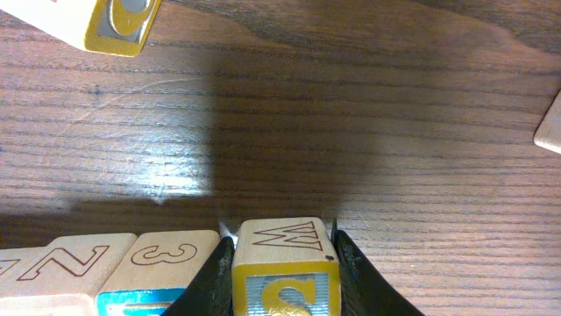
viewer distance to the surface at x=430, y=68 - 3.6 inches
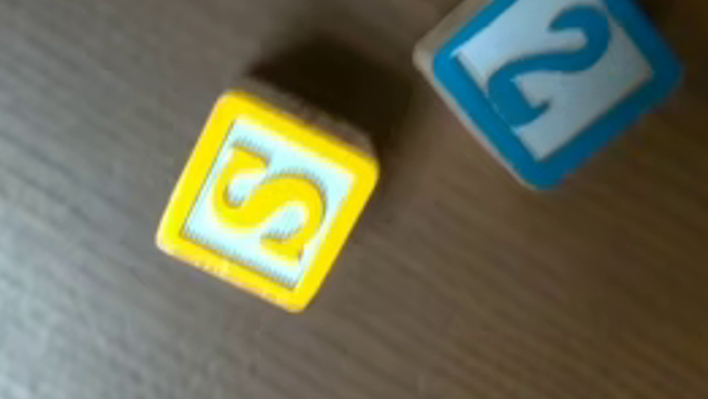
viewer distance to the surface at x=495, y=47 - 5.7 inches
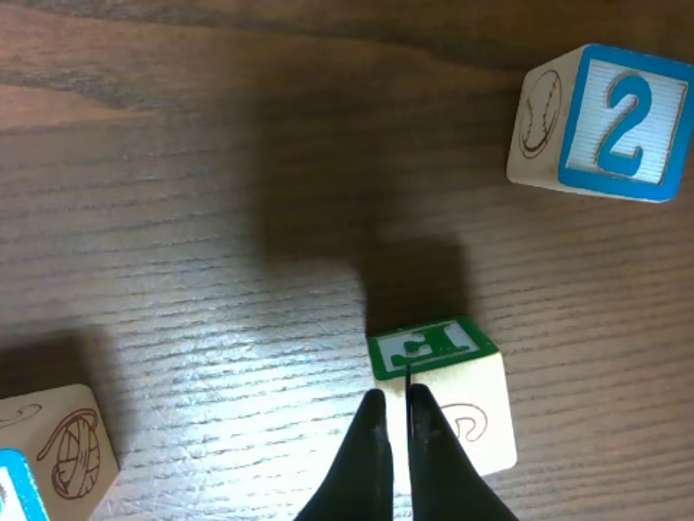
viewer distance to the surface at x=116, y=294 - 5.0 inches
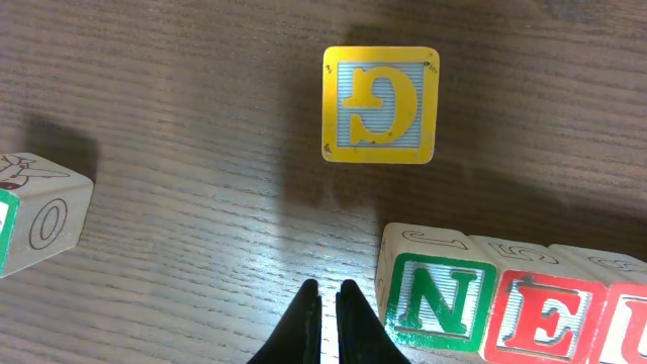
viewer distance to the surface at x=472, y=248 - 4.0 inches
